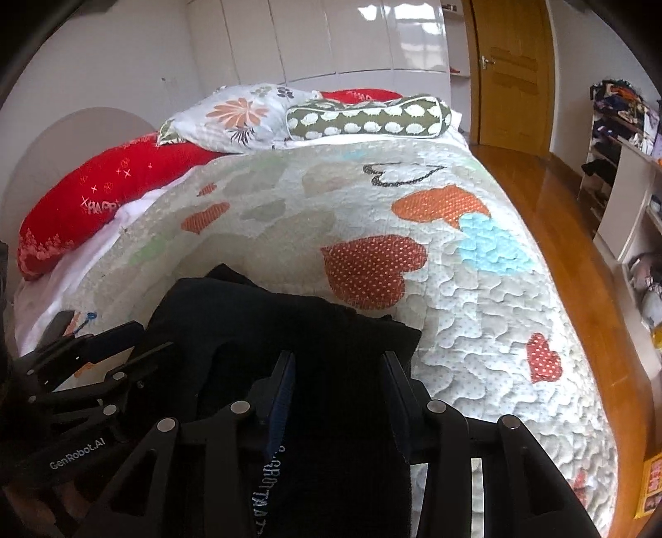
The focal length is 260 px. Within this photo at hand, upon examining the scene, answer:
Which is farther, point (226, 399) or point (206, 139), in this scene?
point (206, 139)

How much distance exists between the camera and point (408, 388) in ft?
0.28

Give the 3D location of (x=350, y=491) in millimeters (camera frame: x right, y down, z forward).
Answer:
(9, 96, 96)

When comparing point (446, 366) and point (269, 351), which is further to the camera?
point (446, 366)

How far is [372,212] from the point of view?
0.27 metres

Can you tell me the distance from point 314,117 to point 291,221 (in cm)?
42.2

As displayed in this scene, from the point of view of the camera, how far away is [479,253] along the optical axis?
21.3 cm

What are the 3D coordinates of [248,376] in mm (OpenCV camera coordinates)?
(-43, 43, 121)

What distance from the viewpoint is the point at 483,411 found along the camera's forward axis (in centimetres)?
12.5

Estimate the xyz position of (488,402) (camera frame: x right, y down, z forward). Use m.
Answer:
(0.098, 0.069, 0.128)

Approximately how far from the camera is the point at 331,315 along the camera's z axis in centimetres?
13.1

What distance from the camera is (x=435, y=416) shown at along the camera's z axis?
0.07m

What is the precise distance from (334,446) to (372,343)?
0.05m

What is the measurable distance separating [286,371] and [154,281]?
0.918ft

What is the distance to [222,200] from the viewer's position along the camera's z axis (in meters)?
0.40

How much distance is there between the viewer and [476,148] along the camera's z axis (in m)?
1.89

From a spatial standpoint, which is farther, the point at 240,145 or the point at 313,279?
the point at 240,145

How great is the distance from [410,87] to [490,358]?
6.894 feet

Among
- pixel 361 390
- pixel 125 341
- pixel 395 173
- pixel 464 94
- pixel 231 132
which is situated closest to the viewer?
pixel 361 390

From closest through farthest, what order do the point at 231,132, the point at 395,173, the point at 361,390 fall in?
the point at 361,390 → the point at 395,173 → the point at 231,132

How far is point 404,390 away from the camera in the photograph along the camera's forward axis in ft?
0.28

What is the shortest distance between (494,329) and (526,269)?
94 mm

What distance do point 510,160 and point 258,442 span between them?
8.777 ft
